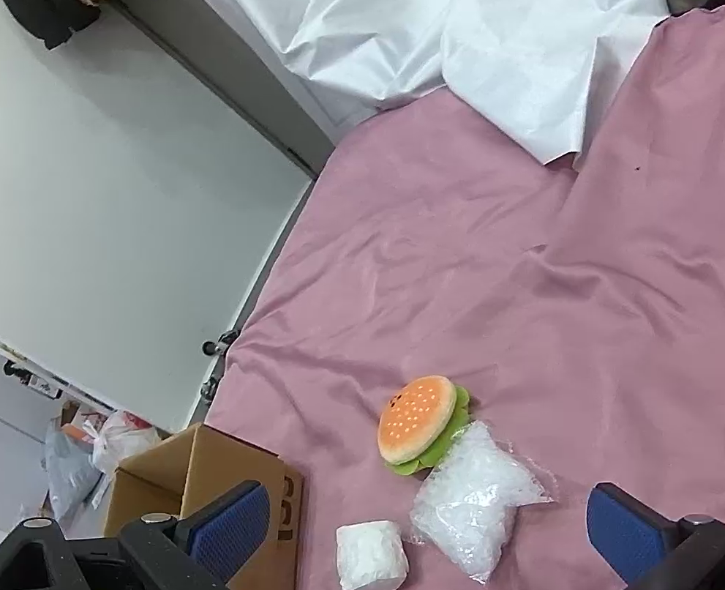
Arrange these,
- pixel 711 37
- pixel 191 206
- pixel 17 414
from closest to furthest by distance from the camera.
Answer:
pixel 711 37 → pixel 191 206 → pixel 17 414

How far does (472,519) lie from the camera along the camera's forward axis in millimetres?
237

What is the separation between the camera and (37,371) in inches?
56.13

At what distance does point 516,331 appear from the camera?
1.046 ft

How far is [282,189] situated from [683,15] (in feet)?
4.797

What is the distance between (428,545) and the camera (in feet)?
0.907

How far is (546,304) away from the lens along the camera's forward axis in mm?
312

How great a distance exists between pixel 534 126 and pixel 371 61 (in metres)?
0.302

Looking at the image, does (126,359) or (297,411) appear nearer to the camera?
(297,411)

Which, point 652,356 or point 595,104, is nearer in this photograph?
point 652,356

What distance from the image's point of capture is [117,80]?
136.3 centimetres

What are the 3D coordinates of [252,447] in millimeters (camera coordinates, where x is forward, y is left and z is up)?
(367, 78, -105)

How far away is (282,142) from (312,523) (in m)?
1.502

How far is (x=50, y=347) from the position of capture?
125.1 centimetres

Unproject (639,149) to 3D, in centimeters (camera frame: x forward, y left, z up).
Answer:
(32.2, -18.0, 10.2)

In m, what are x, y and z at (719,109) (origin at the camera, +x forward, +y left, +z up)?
(0.284, -0.224, 0.128)

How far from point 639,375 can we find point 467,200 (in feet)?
0.744

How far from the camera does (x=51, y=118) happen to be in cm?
124.6

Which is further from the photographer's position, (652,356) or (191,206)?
(191,206)

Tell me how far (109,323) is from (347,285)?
3.609 feet

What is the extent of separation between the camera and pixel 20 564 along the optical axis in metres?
0.071

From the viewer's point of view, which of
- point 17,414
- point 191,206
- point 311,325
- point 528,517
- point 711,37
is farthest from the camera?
point 17,414

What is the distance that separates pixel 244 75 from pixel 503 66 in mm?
1175
